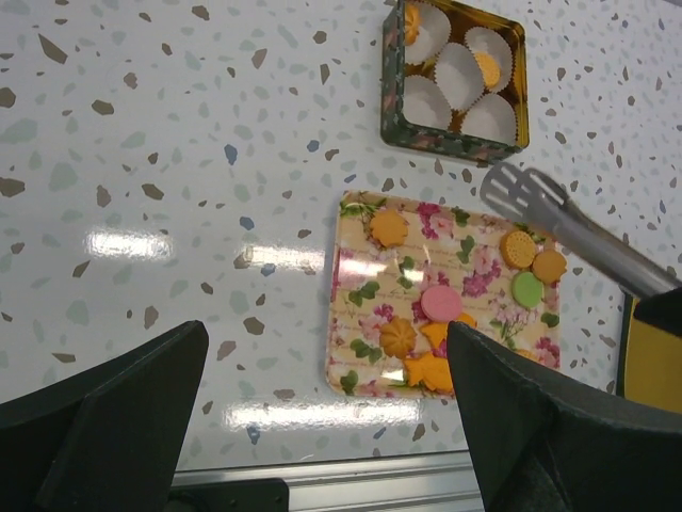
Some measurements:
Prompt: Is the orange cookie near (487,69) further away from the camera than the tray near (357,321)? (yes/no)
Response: yes

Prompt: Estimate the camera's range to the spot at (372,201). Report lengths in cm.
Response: 45.8 cm

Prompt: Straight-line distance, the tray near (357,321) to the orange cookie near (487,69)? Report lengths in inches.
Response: 13.9 in

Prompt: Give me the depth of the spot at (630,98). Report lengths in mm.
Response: 643 mm

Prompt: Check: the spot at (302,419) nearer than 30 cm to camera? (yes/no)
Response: no

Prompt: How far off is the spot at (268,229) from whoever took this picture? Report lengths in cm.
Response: 42.4 cm

